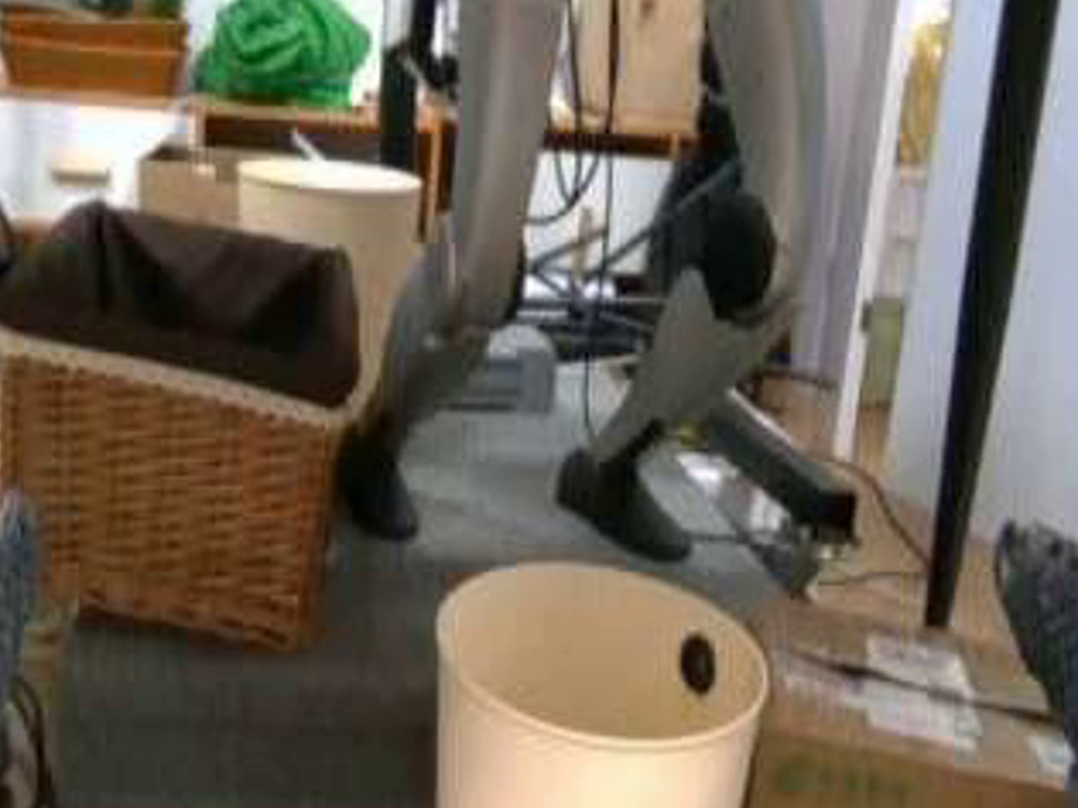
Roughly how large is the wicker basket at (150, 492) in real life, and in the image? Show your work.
True size ≈ 29.1 cm
Edge pixels: (3, 459), (327, 533)
Size in the image = √((327 - 3)² + (533 - 459)²) = 332 px
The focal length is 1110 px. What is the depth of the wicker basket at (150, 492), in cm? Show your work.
Depth = focal length × true size / size in the image = 1110 × 29.1 / 332 = 97.3 cm
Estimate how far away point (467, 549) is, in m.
1.287
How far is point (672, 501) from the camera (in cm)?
143.9
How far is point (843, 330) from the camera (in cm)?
212.4
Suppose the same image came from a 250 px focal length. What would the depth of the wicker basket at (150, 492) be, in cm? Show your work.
Depth = focal length × true size / size in the image = 250 × 29.1 / 332 = 21.9 cm
